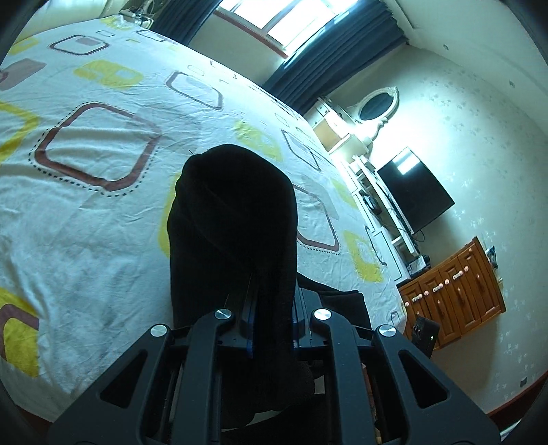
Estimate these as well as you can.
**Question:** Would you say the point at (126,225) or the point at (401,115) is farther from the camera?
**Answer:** The point at (401,115).

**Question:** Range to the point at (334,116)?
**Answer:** About 8.1 feet.

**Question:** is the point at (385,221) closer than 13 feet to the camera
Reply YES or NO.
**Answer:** YES.

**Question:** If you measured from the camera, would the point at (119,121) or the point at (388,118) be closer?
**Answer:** The point at (119,121).

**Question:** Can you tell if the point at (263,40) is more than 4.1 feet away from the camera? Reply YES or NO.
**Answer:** YES.

